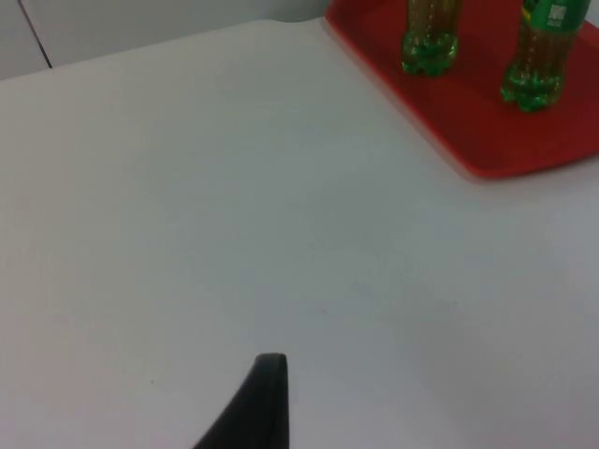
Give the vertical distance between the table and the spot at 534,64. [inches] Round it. 2 in.
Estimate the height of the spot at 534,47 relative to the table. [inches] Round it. 3 in.
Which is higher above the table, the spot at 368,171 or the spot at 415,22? The spot at 415,22.
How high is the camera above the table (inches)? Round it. 15 in.
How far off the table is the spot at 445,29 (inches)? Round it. 2 in.
